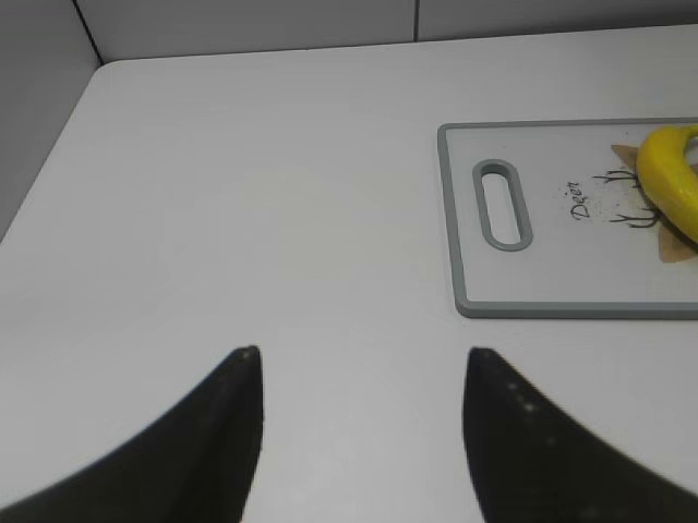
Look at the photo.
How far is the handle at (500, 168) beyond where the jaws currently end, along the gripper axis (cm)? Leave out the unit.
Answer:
39.3
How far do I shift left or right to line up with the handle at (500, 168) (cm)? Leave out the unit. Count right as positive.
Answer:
+13.2
